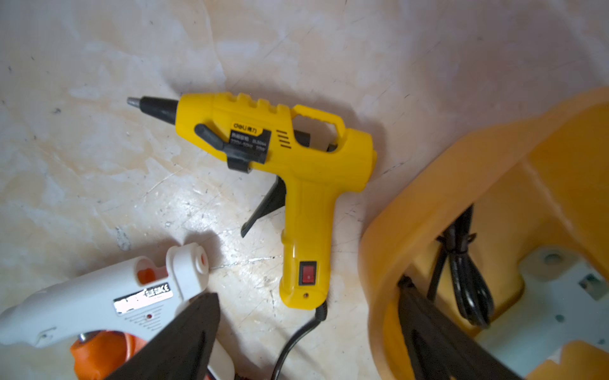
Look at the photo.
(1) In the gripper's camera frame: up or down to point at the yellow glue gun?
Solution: Up
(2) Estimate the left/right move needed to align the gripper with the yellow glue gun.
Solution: 35mm to the left
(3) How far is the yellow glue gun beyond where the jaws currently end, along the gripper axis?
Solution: About 51mm
